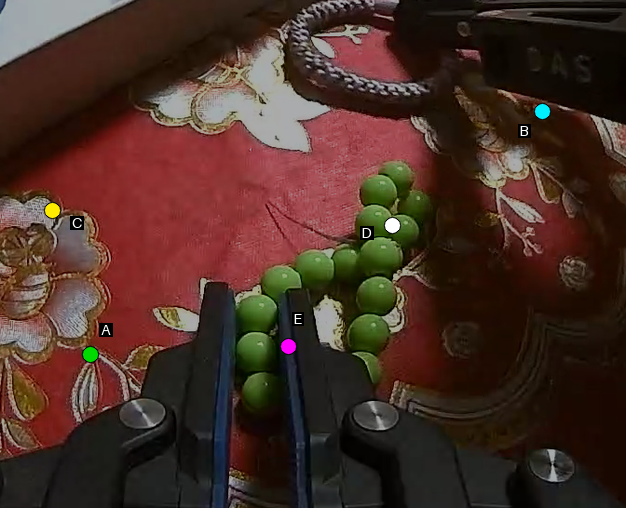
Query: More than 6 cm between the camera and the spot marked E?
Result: yes
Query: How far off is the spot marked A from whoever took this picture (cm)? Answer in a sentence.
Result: In this image, the depth of the spot marked A is roughly 12.4 cm.
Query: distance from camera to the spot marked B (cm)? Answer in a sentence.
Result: In camera coordinates, the spot marked B has a depth of 19.6 cm.
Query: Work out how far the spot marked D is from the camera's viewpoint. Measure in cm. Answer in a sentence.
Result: The spot marked D has a depth from the camera of 14.4 cm.
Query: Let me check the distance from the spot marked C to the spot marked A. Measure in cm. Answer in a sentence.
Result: The spot marked C and the spot marked A are 4.2 cm apart.
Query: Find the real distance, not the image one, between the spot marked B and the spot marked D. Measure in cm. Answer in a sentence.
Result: The segment joining the spot marked B and the spot marked D has a length of 9.4 cm.
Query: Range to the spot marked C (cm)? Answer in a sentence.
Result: In camera coordinates, the spot marked C has a depth of 14.0 cm.
